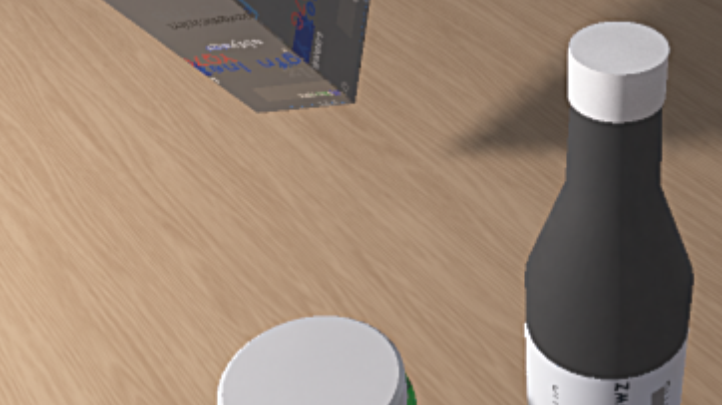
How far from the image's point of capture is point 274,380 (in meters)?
0.41

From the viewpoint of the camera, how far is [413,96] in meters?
0.72

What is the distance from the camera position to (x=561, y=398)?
0.39m

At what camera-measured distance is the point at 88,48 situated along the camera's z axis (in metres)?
0.81

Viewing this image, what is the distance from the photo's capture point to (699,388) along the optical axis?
1.653 feet
